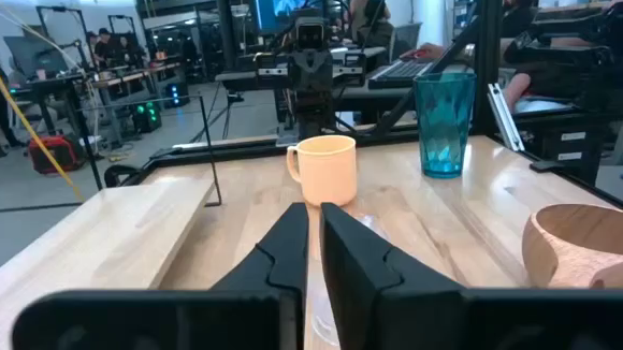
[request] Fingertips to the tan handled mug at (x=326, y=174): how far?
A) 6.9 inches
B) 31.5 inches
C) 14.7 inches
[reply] C
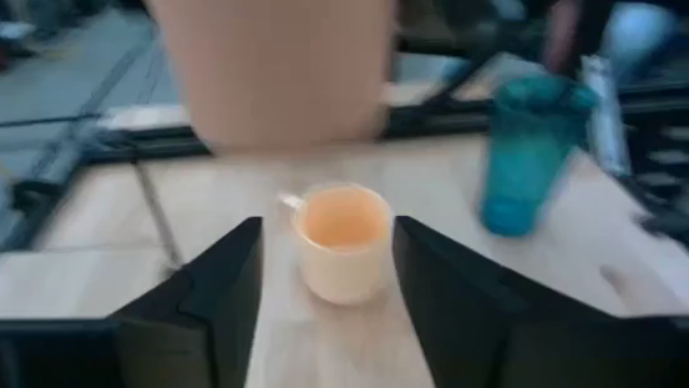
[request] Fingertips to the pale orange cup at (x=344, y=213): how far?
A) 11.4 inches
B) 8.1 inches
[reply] A
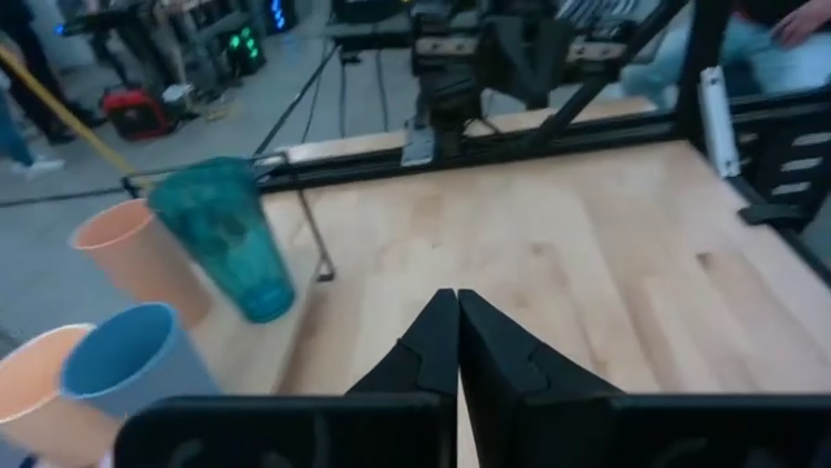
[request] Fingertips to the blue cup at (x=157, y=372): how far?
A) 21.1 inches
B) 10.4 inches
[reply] B
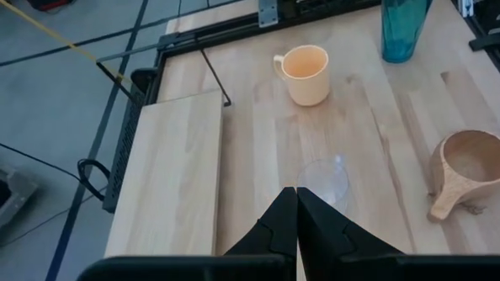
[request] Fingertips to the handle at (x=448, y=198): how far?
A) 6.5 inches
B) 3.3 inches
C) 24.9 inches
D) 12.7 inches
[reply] D
